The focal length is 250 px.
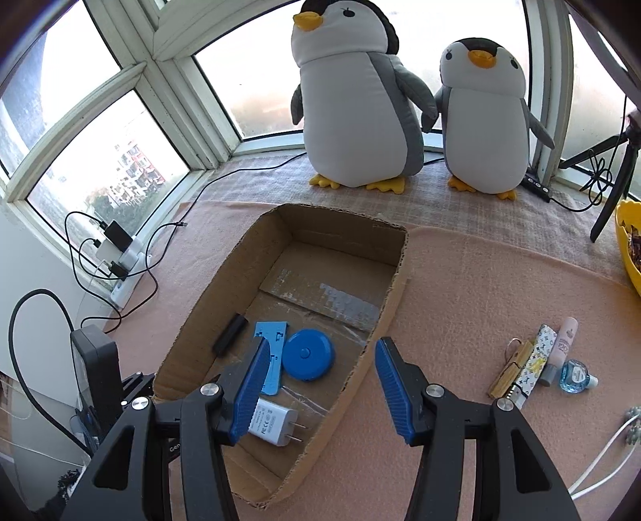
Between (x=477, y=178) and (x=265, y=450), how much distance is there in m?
0.393

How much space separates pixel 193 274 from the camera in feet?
1.177

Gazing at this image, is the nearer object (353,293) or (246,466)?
(246,466)

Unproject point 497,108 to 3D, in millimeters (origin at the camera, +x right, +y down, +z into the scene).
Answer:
(192, -187, 170)

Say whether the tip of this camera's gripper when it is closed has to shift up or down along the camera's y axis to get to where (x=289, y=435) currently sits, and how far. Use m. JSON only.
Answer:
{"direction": "down", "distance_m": 0.100}

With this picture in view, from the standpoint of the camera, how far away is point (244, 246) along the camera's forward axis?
26.4 cm

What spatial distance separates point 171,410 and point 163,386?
19.3 cm

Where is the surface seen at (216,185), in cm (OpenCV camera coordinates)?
(-24.2, -21.6, 50.6)

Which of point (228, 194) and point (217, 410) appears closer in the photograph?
point (217, 410)

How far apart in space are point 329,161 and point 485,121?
219mm

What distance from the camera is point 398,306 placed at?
234 mm

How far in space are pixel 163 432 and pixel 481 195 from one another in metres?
0.386

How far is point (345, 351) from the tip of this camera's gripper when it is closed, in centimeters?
10.0

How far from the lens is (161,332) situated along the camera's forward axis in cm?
31.7

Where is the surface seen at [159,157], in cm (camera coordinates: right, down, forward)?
(-40.5, -30.4, 46.6)

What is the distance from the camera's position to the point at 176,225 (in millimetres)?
452

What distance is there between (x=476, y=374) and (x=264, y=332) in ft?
0.697

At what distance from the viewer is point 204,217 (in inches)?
17.31

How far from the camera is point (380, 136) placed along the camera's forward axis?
0.267 m

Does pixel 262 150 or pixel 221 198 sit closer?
pixel 221 198

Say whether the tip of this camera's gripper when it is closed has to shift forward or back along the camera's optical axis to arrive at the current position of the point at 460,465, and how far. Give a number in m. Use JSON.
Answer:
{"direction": "back", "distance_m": 0.089}

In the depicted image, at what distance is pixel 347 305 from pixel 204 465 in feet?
0.685

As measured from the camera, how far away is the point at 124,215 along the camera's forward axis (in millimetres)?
433

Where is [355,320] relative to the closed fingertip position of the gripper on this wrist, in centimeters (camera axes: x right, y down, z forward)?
(3.1, 0.3, 10.3)

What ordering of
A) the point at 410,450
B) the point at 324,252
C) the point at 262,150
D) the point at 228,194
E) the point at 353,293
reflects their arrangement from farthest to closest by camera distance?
the point at 262,150, the point at 228,194, the point at 324,252, the point at 353,293, the point at 410,450

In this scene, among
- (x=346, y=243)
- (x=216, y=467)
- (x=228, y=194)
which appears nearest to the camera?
(x=216, y=467)

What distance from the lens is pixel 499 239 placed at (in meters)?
0.236
